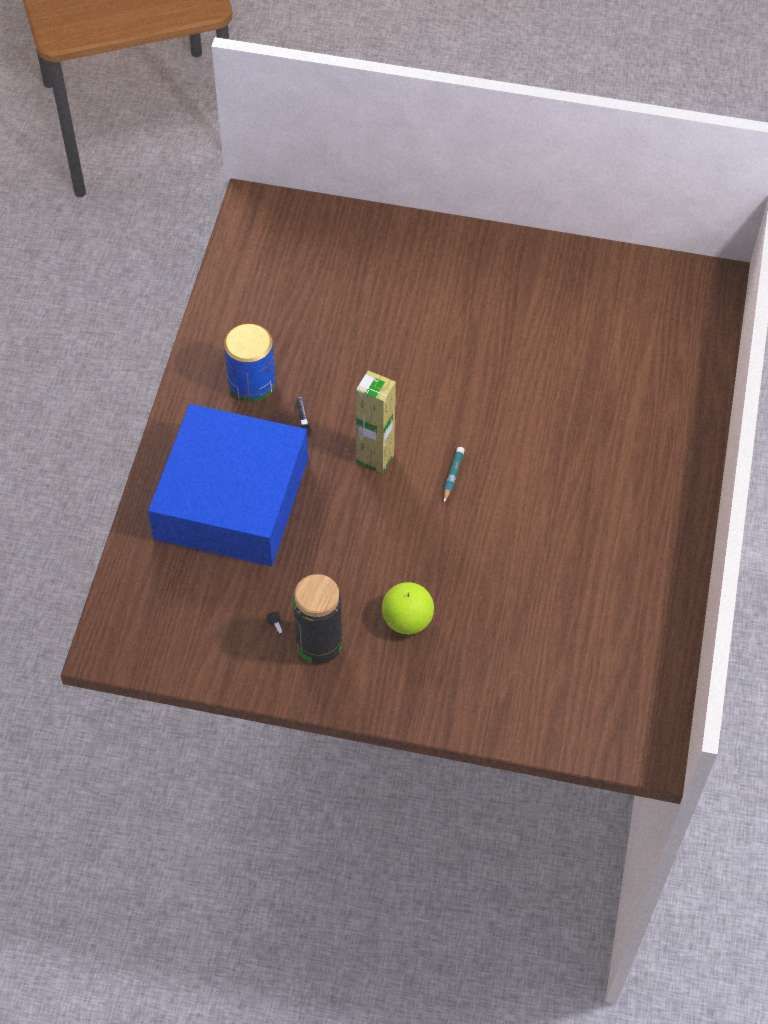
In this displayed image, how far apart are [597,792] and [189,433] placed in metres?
1.238

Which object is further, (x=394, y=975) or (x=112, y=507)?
(x=112, y=507)

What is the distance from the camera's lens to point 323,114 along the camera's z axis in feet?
9.321

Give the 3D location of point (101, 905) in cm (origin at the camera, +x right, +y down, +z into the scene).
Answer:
(-52.7, 73.3, 328.0)

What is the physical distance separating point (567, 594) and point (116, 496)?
1.454 meters

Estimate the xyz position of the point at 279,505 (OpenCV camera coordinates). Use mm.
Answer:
(-153, -9, 2568)

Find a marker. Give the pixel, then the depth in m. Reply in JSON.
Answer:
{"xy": [453, 472], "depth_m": 2.684}

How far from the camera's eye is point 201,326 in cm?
284.5

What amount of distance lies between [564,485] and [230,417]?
1.701 ft

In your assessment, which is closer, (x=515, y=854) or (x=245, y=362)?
(x=245, y=362)

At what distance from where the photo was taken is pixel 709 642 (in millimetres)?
2434

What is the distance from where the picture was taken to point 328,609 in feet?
7.860

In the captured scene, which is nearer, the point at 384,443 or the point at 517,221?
the point at 384,443

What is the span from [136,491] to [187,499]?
13.7 centimetres

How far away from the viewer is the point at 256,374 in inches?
106.50

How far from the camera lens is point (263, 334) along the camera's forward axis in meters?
2.698

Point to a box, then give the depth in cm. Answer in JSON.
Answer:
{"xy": [375, 421], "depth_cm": 258.7}

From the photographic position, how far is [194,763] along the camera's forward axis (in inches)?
135.18

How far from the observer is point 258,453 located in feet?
8.583
